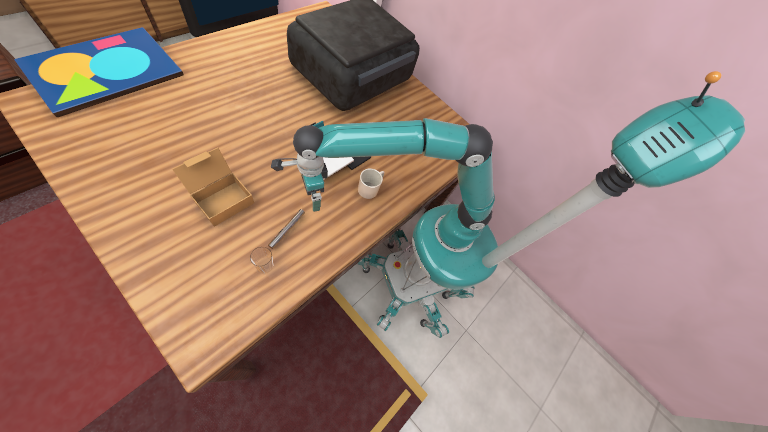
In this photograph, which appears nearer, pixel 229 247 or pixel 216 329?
pixel 216 329

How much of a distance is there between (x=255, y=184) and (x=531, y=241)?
1023 millimetres

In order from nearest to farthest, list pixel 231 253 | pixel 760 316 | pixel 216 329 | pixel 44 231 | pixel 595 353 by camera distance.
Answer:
pixel 216 329 < pixel 231 253 < pixel 760 316 < pixel 44 231 < pixel 595 353

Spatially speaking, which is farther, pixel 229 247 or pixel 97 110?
pixel 97 110

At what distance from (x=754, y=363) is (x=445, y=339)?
1.438 m

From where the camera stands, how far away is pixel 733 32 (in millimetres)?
930

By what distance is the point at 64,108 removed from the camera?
1137 mm

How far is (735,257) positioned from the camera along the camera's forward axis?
1244 millimetres

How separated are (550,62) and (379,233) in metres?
1.068

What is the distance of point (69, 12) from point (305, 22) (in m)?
1.922

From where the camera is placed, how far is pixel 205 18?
2.071 meters

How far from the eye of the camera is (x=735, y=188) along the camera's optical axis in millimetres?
1126

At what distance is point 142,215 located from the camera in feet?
3.420

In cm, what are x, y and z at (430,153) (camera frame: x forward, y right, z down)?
(71.8, 11.1, -14.9)

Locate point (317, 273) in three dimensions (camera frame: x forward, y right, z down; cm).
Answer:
(107.5, -23.7, 20.5)

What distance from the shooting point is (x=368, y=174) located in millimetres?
1244

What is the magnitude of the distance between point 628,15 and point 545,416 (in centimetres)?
203.3

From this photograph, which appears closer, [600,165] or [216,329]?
[216,329]

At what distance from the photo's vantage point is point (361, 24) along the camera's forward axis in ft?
4.552

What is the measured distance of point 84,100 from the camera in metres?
1.170

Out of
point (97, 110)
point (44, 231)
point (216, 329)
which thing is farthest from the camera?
point (44, 231)

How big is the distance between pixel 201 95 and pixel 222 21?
1.279m

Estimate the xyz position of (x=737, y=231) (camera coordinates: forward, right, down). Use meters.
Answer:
(1.192, 1.398, 0.061)
